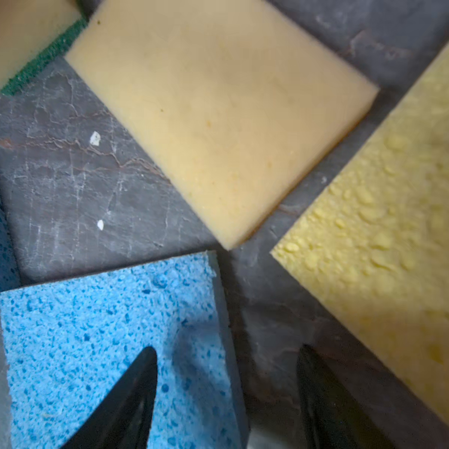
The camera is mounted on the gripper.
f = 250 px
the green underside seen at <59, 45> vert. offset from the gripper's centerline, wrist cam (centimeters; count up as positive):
10.5
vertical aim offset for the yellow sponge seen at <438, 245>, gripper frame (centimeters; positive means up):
4.5
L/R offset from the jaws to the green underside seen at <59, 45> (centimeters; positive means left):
9.0
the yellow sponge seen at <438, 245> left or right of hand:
right
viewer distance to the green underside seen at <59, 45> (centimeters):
14.2
